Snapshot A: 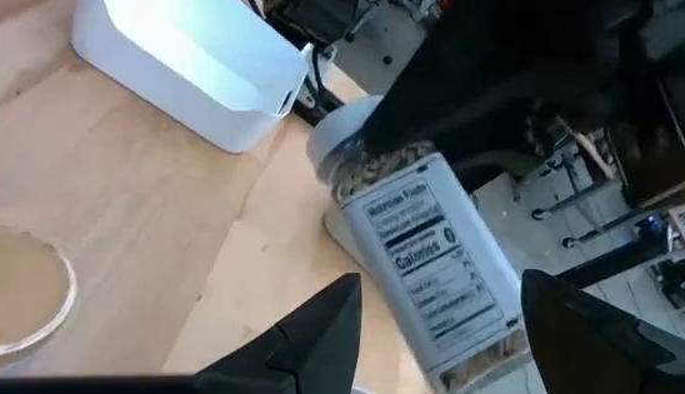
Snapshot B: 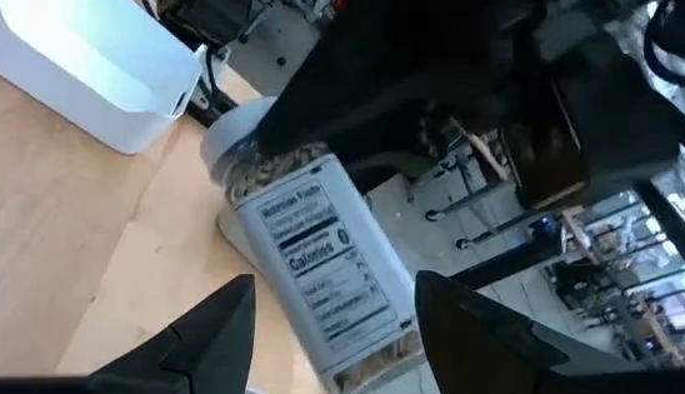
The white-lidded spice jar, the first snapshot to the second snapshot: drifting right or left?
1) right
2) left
2

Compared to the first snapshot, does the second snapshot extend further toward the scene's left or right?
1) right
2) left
1

